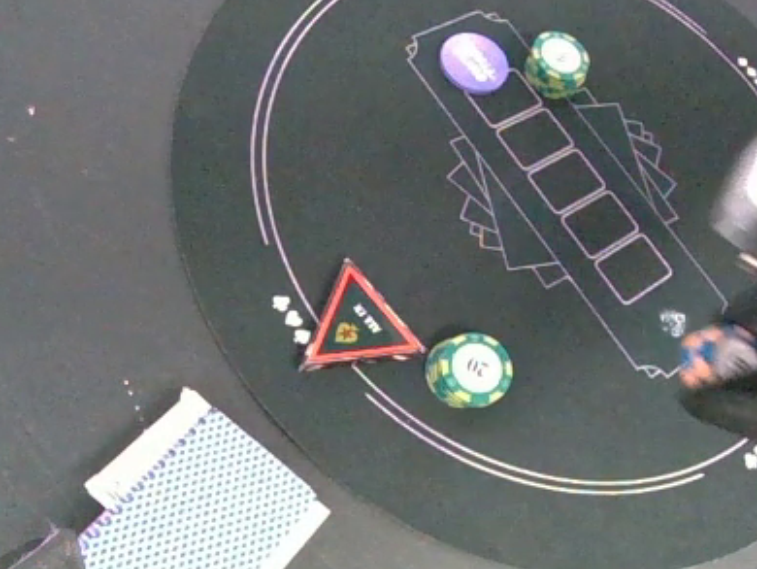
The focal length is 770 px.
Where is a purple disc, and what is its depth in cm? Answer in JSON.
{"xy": [474, 61], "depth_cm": 50.3}
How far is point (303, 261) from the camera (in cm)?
42.5
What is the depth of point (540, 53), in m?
0.499
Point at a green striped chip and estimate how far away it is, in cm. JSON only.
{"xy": [470, 371], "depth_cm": 40.8}
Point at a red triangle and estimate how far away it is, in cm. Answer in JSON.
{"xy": [362, 329], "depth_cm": 40.8}
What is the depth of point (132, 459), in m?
0.346
